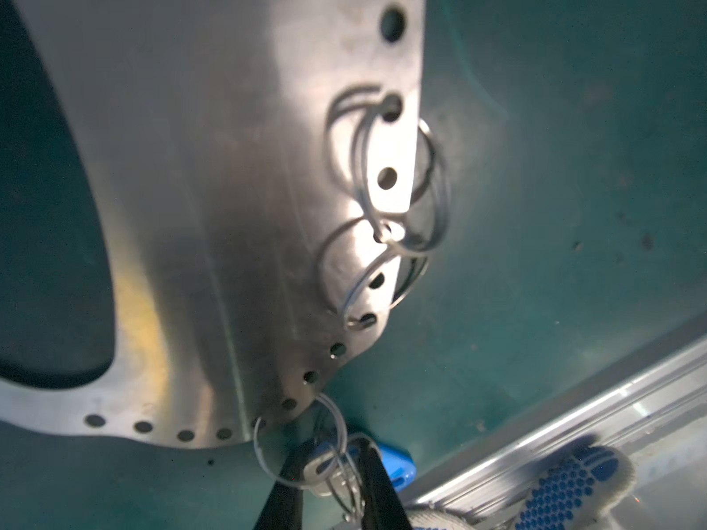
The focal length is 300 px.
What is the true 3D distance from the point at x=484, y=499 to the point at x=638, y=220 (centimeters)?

13.2 cm

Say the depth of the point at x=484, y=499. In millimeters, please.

141 mm

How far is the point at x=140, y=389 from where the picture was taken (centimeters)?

6.0 cm

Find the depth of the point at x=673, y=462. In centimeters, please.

17.6 cm

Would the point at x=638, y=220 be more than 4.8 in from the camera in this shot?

no

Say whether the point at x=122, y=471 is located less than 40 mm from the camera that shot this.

no

